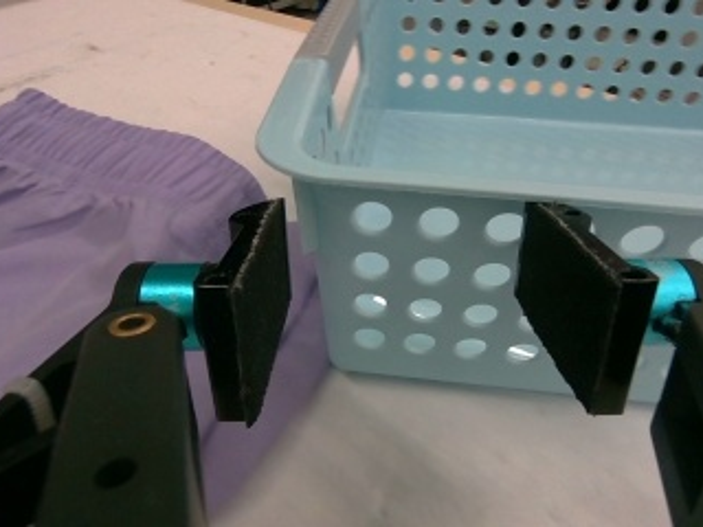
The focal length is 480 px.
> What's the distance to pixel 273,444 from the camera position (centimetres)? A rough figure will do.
15 centimetres
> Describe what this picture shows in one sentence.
Two black gripper fingers with teal fittings are in front of a light blue plastic basket with round holes, beside a purple garment with an elastic waistband.
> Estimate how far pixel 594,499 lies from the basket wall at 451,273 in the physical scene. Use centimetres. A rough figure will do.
8 centimetres
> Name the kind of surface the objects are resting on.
A flat whitish surface, like a tabletop
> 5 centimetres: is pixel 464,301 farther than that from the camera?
Yes
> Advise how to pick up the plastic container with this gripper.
Grip it firmly by its rim with one finger on each side of the wall.
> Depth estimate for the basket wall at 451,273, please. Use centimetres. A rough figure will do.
11 centimetres
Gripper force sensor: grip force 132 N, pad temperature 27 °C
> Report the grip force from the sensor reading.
132 N
